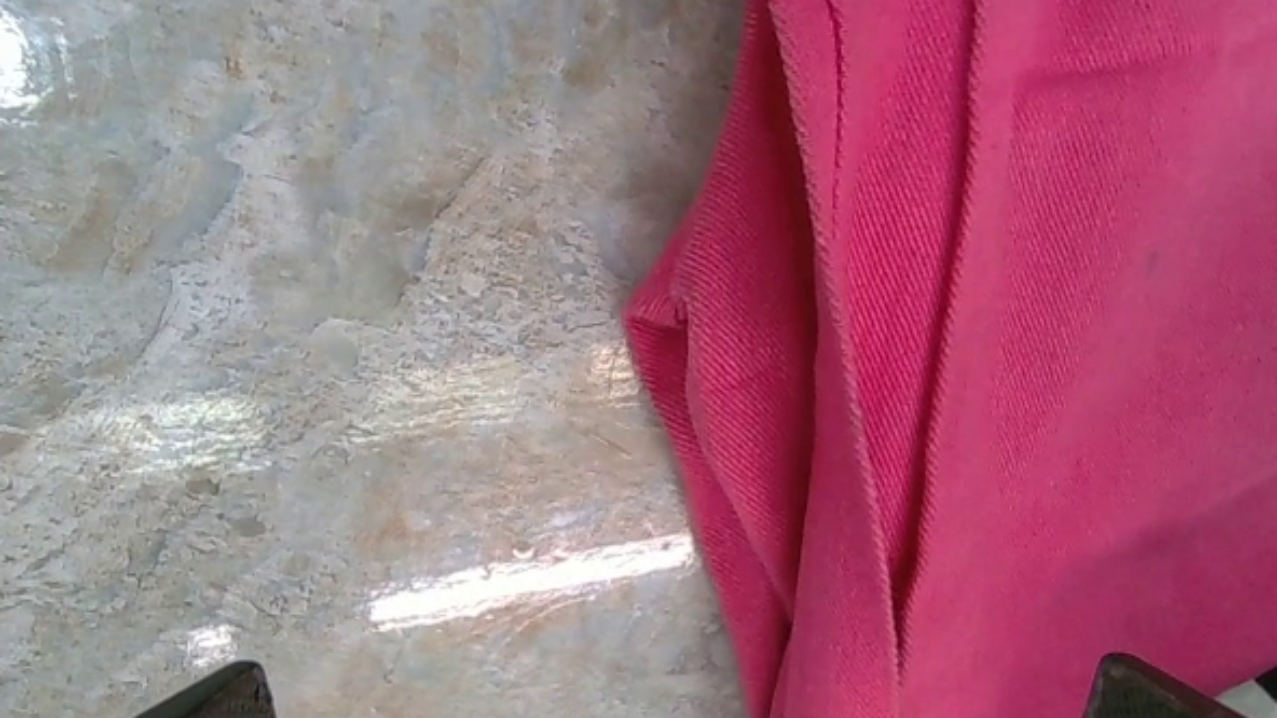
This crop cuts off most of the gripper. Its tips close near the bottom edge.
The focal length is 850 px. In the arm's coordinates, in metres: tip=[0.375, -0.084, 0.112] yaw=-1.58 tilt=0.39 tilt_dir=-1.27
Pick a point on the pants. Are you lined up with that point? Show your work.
Pants: pixel (950, 430)
Spot straight below the gripper: (506, 413)
Offset right in the image ≈ 0.098 m
Offset up in the image ≈ -0.009 m
Image right, in the arm's axes = (cos(yaw), sin(yaw)) = (cos(-1.58), sin(-1.58)) = (-0.009, -1.000)
Image up, in the arm's axes = (-sin(yaw), cos(yaw)) = (1.000, -0.009)
Move = offset right · image right + offset up · image up = 0.098 · (-0.009, -1.000) + (-0.009) · (1.000, -0.009) = (-0.010, -0.098) m
Target = tip + move = (0.375, -0.084) + (-0.010, -0.098) = (0.365, -0.182) m
Distance to move = √((-0.010)² + (-0.098)²) = 0.099 m
Lined up (within 0.02 m)? 0.099 ≥ 0.02, so no
